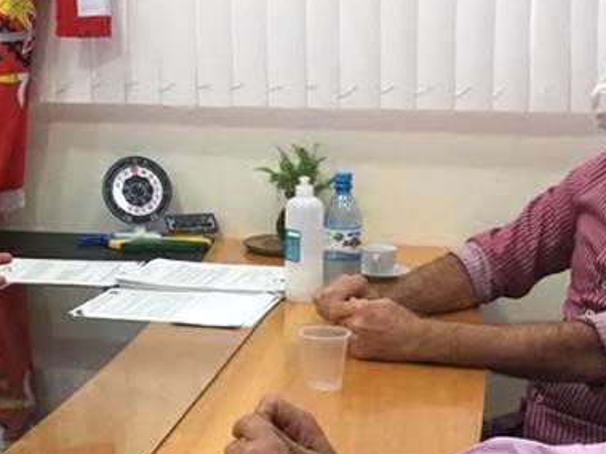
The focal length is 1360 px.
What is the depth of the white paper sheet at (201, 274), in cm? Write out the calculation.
Edges: (116, 277), (286, 285)
Physical size ≈ 31.6 cm
Size in the image = √((286 − 116)² + (285 − 277)²) = 170 px
Distance = focal length × physical size / size in the image = 1360 × 31.6 / 170 = 252.8 cm
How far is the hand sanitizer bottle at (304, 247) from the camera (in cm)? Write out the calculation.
Edges: (303, 176), (303, 301)
Physical size ≈ 21.9 cm
Size in the image = 301 − 176 = 125 px
Distance = focal length × physical size / size in the image = 1360 × 21.9 / 125 = 238.3 cm
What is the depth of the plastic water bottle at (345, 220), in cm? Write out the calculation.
Edges: (342, 170), (342, 275)
Physical size ≈ 19.6 cm
Size in the image = 275 − 170 = 105 px
Distance = focal length × physical size / size in the image = 1360 × 19.6 / 105 = 253.9 cm
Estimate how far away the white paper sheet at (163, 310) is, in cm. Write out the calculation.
Edges: (82, 304), (270, 311)
Physical size ≈ 31.8 cm
Size in the image = √((270 − 82)² + (311 − 304)²) = 188 px
Distance = focal length × physical size / size in the image = 1360 × 31.8 / 188 = 230.0 cm
